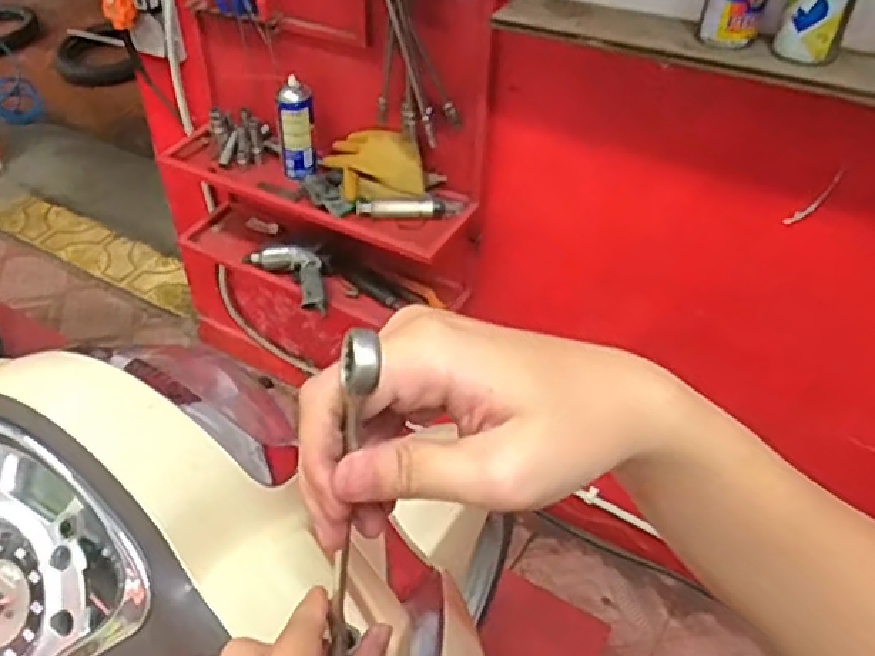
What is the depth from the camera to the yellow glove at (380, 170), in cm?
134.5
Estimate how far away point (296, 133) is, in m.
1.35
